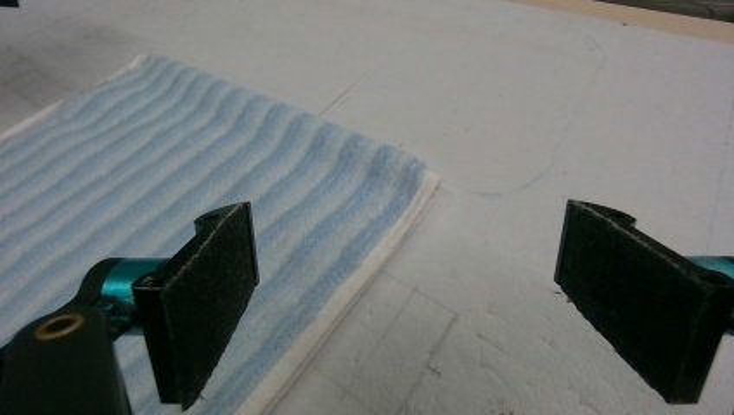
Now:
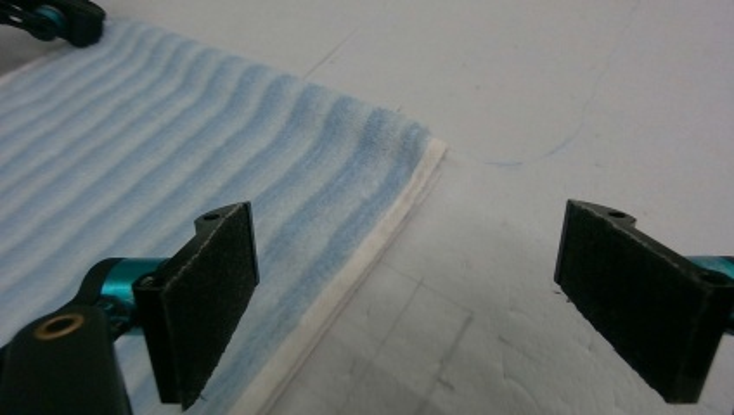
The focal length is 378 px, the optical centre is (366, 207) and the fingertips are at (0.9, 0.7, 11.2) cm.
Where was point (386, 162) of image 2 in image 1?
[390, 190]
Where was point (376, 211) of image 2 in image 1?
[381, 230]
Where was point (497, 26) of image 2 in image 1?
[485, 78]
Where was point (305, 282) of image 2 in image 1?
[321, 285]
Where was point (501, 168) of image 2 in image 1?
[484, 197]
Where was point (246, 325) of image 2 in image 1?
[271, 319]
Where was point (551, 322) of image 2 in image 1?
[520, 323]
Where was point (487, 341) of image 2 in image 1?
[468, 337]
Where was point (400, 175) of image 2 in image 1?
[401, 201]
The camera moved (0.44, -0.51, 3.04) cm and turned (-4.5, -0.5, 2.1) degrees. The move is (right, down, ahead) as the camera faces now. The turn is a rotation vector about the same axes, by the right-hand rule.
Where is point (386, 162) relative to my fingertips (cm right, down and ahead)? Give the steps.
Match in image 1: (390, 190)
Lens distortion: small
Without the rotation = (390, 190) rotated by (4.5, 0.5, -2.1) degrees = (392, 159)
Parallax in x = 392 - 386 = 6 px, too small to triangulate
Depth by eye ≈ 16.3 cm
Right of the camera = (x - centre x) * depth / focal length = (386 - 366) * 16.3 / 378 = 0.9 cm
Down from the camera = (y - centre y) * depth / focal length = (162 - 207) * 16.3 / 378 = -1.9 cm
Offset = (right, down, depth) - fingertips = (0.9, -1.9, 16.3) - (0.9, 0.7, 11.2) = (0.0, -2.6, 5.1) cm
Would the fingertips close on that exact spot? no
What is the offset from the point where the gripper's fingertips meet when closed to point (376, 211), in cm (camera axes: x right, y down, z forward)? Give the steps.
Match in image 1: (381, 230)
Lens distortion: small
Without the rotation = (381, 230) rotated by (4.5, 0.5, -2.1) degrees = (385, 200)
Parallax in y = 200 - 211 = -11 px
Pixels from centre = 200 - 207 = -7 px
Depth = (focal length * move down - pixels from centre * move ahead) / parallax = (378 * (-0.51) - (-7) * 3.04) / (-11) = (-192.78 - (-21.28)) / (-11) = -171.5 / (-11) = 15.6 cm
Right of the camera = (x - centre x) * depth / focal length = (376 - 366) * 15.6 / 378 = 0.4 cm
Down from the camera = (y - centre y) * depth / focal length = (211 - 207) * 15.6 / 378 = 0.2 cm
Offset = (right, down, depth) - fingertips = (0.4, 0.2, 15.6) - (0.9, 0.7, 11.2) = (-0.5, -0.5, 4.4) cm
Would the fingertips close on that exact spot? no
